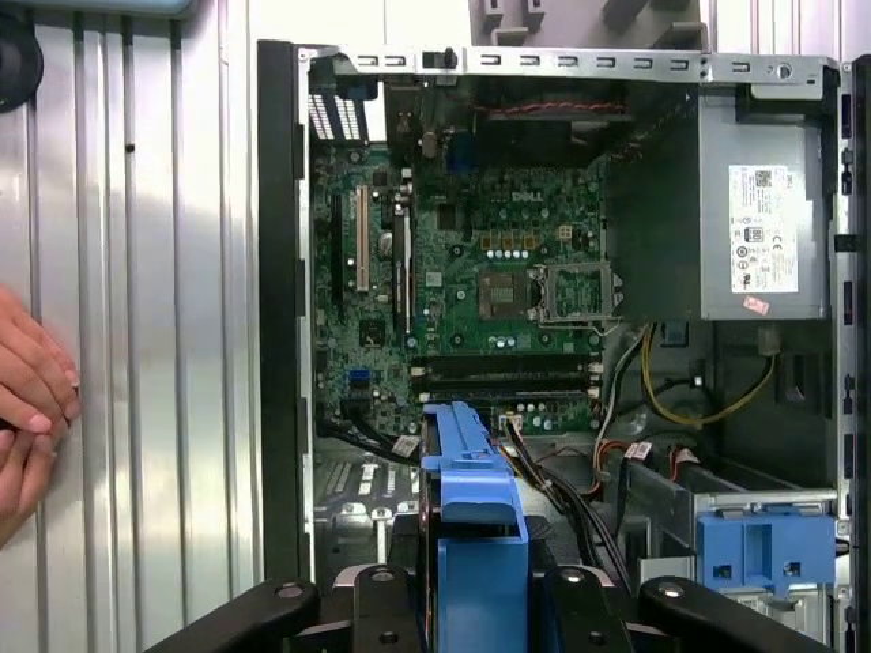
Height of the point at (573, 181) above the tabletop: 0.015 m
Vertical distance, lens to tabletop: 0.472 m
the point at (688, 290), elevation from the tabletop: 0.142 m
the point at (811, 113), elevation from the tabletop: 0.160 m
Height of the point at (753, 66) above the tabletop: 0.170 m
